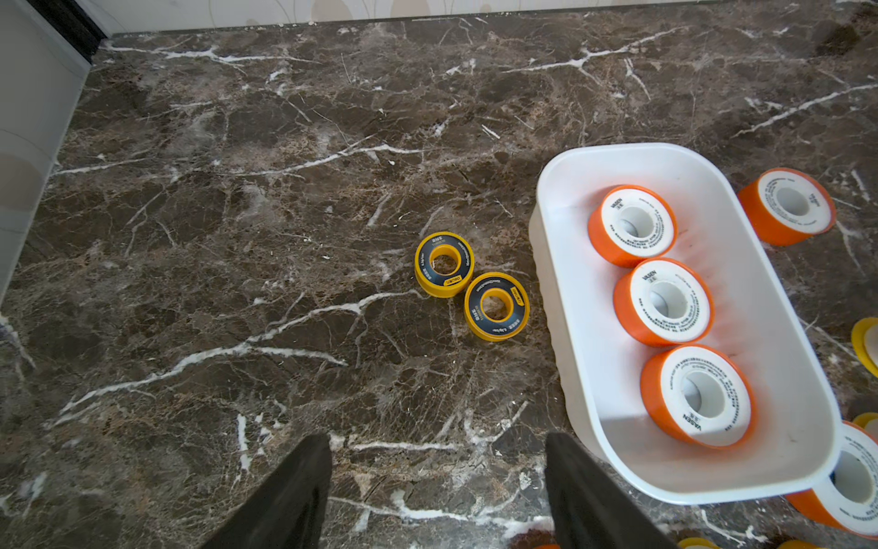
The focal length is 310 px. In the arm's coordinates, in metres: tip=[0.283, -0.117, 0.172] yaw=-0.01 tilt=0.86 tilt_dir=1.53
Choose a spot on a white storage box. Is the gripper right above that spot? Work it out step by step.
White storage box: at (585, 285)
Where the gripper would land: (430, 424)
Error right in the image: about 0.145 m
Error up in the image: about 0.110 m
Image right, in the arm's axes = (cos(yaw), sin(yaw)) = (cos(-0.01), sin(-0.01)) = (1.000, -0.010)
Image up, in the arm's axes = (-sin(yaw), cos(yaw)) = (0.010, 1.000)
Move = error right * image right + error up * image up = 0.145 * (1.000, -0.010) + 0.110 * (0.010, 1.000) = (0.146, 0.109) m
New position = tip + move = (0.283, -0.117) + (0.146, 0.109) = (0.429, -0.008) m
Distance to move = sqrt(0.146^2 + 0.109^2) = 0.182 m
Lined up (within 0.02 m)? 0.182 >= 0.02, so no
